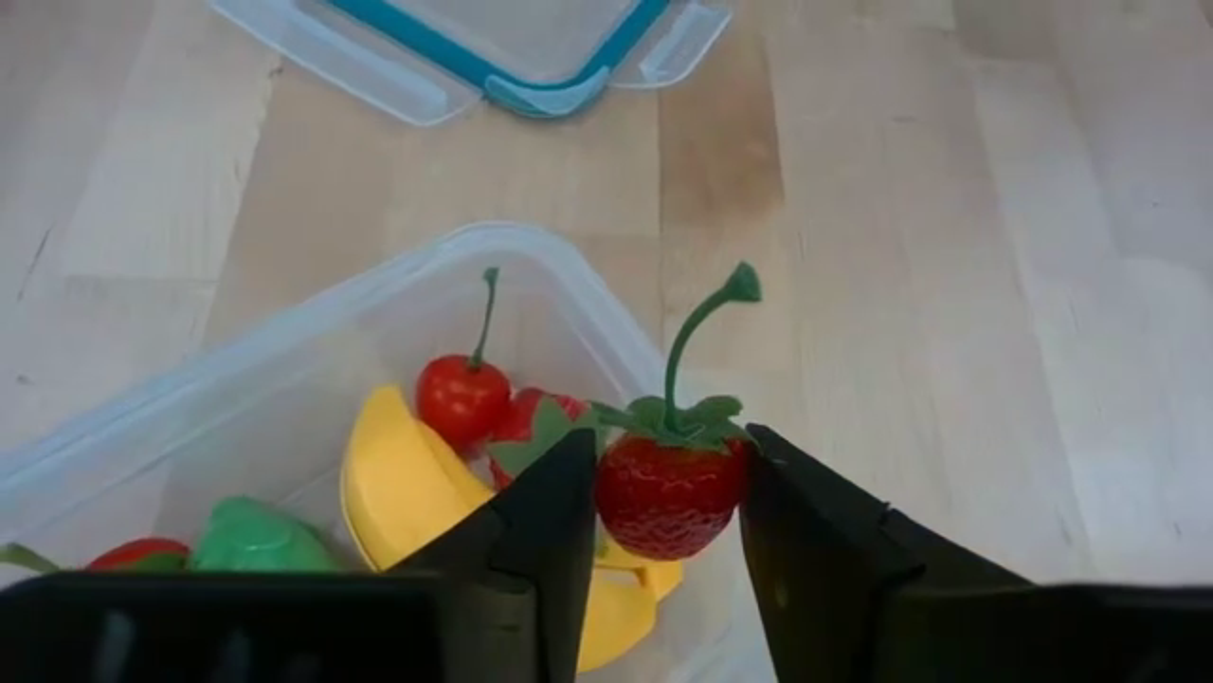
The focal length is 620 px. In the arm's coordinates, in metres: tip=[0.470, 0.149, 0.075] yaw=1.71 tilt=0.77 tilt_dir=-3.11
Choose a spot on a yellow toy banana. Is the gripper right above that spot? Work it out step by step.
Yellow toy banana: pixel (410, 498)
Going straight down, the gripper lands at: (669, 454)
Offset right in the image ≈ -0.054 m
Offset up in the image ≈ -0.001 m
Image right, in the arm's axes = (cos(yaw), sin(yaw)) = (cos(1.71), sin(1.71)) = (-0.139, 0.990)
Image up, in the arm's axes = (-sin(yaw), cos(yaw)) = (-0.990, -0.139)
Move = offset right × image right + offset up × image up = -0.054 × (-0.139, 0.990) + (-0.001) × (-0.990, -0.139) = (0.008, -0.053) m
Goal = tip + move = (0.470, 0.149) + (0.008, -0.053) = (0.478, 0.096) m
Distance to move = √(0.008² + (-0.053)²) = 0.054 m
Lined up (within 0.02 m)? 0.054 ≥ 0.02, so no
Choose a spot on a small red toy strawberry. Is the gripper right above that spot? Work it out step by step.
Small red toy strawberry: pixel (668, 488)
Going straight down, the gripper lands at: (669, 454)
Offset right in the image ≈ -0.003 m
Offset up in the image ≈ -0.009 m
Image right, in the arm's axes = (cos(yaw), sin(yaw)) = (cos(1.71), sin(1.71)) = (-0.139, 0.990)
Image up, in the arm's axes = (-sin(yaw), cos(yaw)) = (-0.990, -0.139)
Move = offset right × image right + offset up × image up = -0.003 × (-0.139, 0.990) + (-0.009) × (-0.990, -0.139) = (0.009, -0.002) m
Goal = tip + move = (0.470, 0.149) + (0.009, -0.002) = (0.479, 0.147) m
Distance to move = √(0.009² + (-0.002)²) = 0.009 m
Lined up (within 0.02 m)? 0.009 < 0.02, so yes
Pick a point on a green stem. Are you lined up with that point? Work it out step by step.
Green stem: pixel (482, 336)
Going straight down, the gripper lands at: (669, 454)
Offset right in the image ≈ -0.041 m
Offset up in the image ≈ 0.044 m
Image right, in the arm's axes = (cos(yaw), sin(yaw)) = (cos(1.71), sin(1.71)) = (-0.139, 0.990)
Image up, in the arm's axes = (-sin(yaw), cos(yaw)) = (-0.990, -0.139)
Move = offset right × image right + offset up × image up = -0.041 × (-0.139, 0.990) + 0.044 × (-0.990, -0.139) = (-0.038, -0.047) m
Goal = tip + move = (0.470, 0.149) + (-0.038, -0.047) = (0.432, 0.102) m
Distance to move = √((-0.038)² + (-0.047)²) = 0.060 m
Lined up (within 0.02 m)? 0.060 ≥ 0.02, so no
